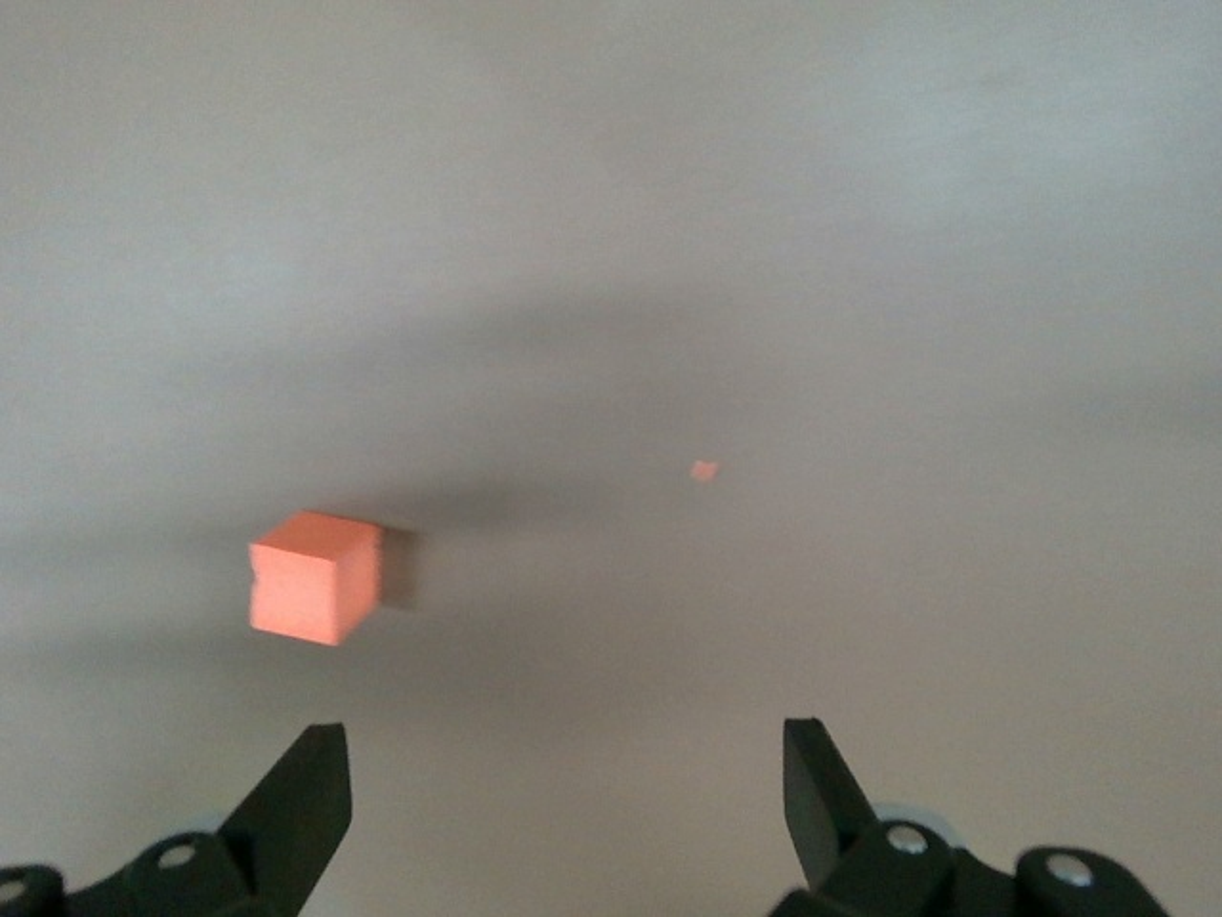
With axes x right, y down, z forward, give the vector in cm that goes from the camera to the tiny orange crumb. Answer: (5.5, 0.5, 47.3)
